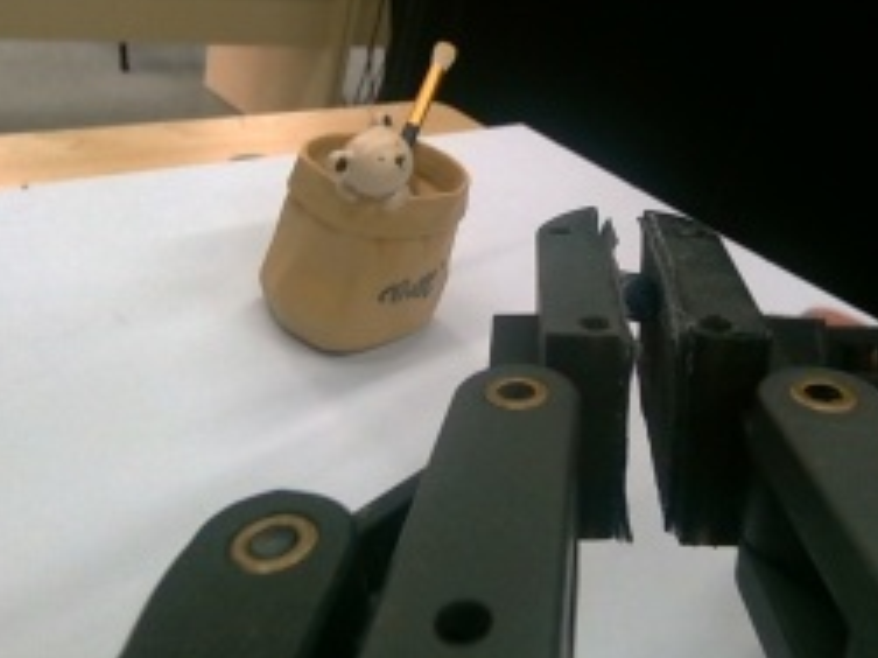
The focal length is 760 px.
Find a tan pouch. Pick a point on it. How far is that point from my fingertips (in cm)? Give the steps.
Where the fingertips would meet: pixel (614, 312), depth ≈ 11.2 cm
Tan pouch: pixel (351, 278), depth ≈ 31.2 cm
Ahead = object depth − fingertip depth = 31.2 − 11.2 = 20.0 cm
Right of the fingertips ≈ -8.9 cm
Down from the fingertips ≈ -0.2 cm
Total distance = √(ahead² + right² + down²) = √(20.0² + (-8.9)² + (-0.2)²) = 21.9 cm
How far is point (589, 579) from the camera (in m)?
0.266
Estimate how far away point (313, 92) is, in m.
1.912
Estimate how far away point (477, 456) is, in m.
0.065
